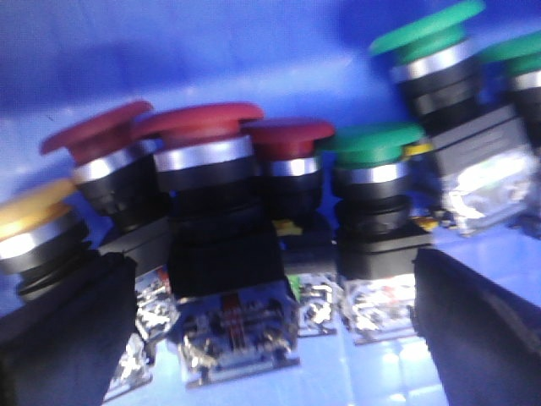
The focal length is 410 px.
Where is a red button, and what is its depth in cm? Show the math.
Position in the image: (104, 134)
Opposite edges: (91, 117), (107, 154)
Apparent size = sqrt((107 - 91)^2 + (154 - 117)^2) = 40 px
Physical size ≈ 1.2 cm
Depth = focal length * physical size / apparent size = 410 * 1.2 / 40 = 12.3 cm
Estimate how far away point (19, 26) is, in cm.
14.7
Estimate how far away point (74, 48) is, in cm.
15.1
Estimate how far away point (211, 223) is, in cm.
11.1
